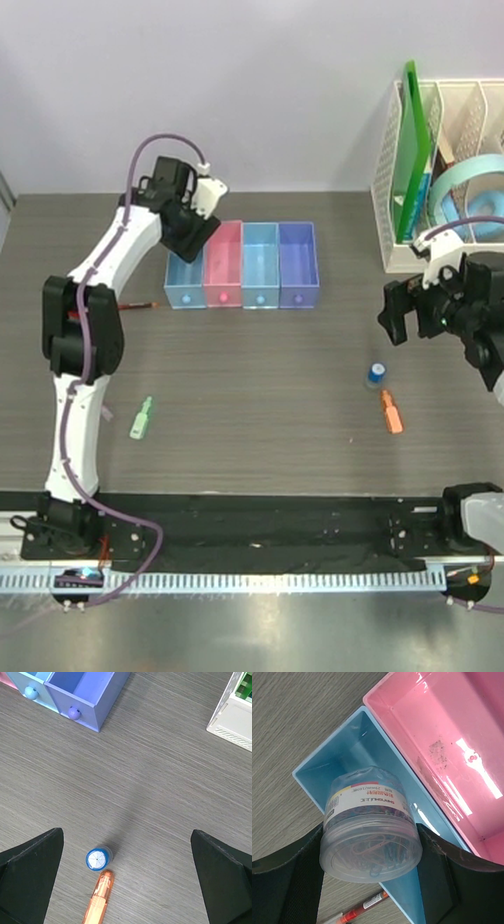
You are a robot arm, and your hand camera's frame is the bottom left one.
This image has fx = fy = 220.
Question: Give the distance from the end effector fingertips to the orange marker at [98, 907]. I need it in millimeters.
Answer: The orange marker at [98, 907] is 210 mm away.

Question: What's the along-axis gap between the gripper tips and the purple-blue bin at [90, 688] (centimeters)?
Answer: 30.7 cm.

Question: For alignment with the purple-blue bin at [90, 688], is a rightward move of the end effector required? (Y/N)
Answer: N

